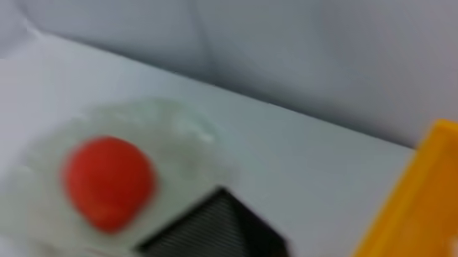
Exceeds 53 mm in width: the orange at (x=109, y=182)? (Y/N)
Y
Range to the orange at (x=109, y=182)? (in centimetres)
47.6
